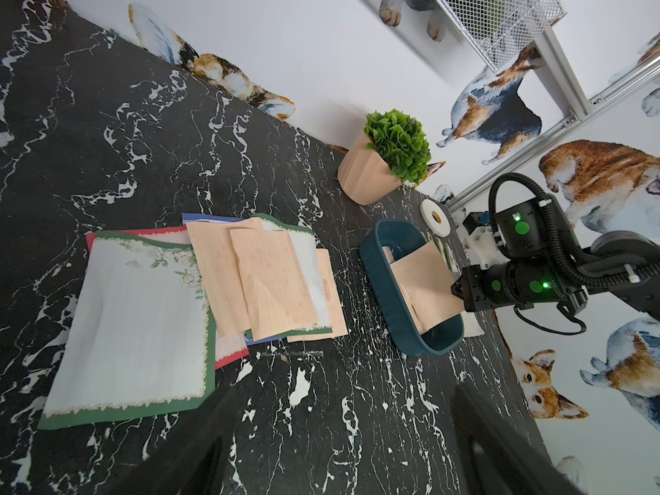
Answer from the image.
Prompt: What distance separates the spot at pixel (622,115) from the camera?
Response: 635 mm

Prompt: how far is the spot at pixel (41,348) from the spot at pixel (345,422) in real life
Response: 315 mm

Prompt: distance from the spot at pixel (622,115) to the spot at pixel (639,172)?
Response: 147 mm

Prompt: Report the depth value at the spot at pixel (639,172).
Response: 597 mm

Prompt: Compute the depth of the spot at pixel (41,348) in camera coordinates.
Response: 242 mm

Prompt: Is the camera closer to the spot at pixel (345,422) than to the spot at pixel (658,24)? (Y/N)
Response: Y

